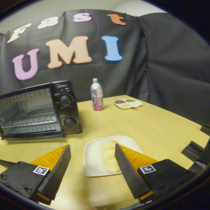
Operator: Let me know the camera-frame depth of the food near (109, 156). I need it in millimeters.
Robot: 190 millimeters
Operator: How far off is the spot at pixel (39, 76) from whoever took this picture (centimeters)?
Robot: 60.2 centimeters
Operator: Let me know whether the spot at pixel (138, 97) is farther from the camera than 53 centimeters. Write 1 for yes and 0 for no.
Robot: 1
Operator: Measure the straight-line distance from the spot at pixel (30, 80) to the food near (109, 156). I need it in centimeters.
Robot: 83.1 centimeters
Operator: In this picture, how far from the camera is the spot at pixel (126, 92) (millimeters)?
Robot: 865 millimeters
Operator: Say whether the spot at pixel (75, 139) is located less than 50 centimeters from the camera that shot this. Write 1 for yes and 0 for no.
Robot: 1
